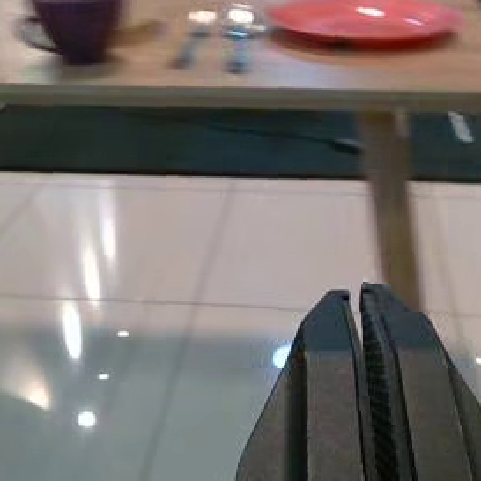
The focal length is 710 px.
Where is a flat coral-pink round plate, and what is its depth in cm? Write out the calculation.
Pixel: (365, 18)
Edge pixels: (272, 22), (458, 22)
Span in the image = 458 − 272 = 186 px
Real span ≈ 19.3 cm
Depth = focal length × real span / span in the image = 710 × 19.3 / 186 = 73.7 cm
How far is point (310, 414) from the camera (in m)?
0.077
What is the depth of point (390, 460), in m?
0.073
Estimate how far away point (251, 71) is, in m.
0.636
